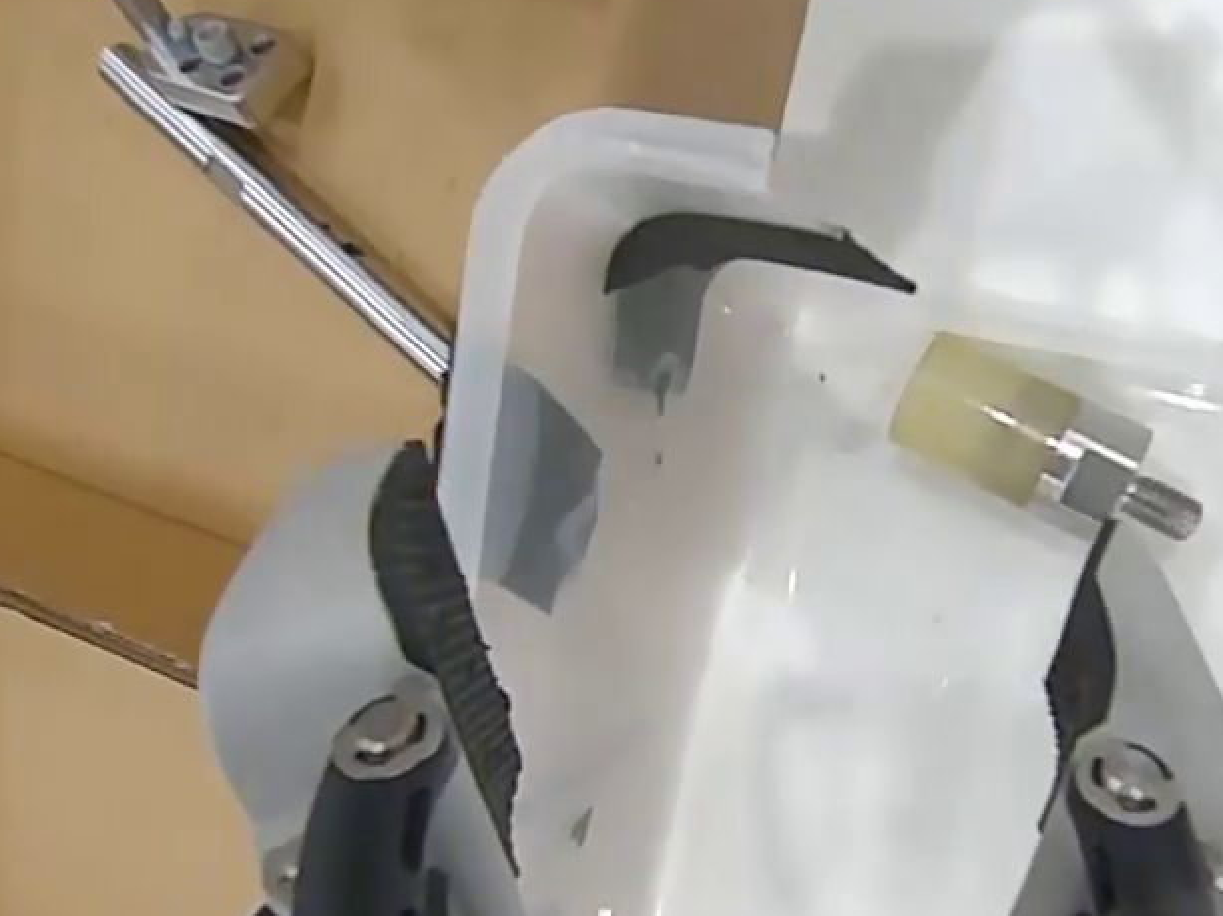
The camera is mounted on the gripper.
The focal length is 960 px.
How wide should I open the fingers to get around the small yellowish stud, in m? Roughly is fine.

0.02 m.

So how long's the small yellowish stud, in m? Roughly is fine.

0.06 m.

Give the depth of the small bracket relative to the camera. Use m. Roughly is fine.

0.24 m.

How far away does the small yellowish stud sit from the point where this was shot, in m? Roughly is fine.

0.18 m.

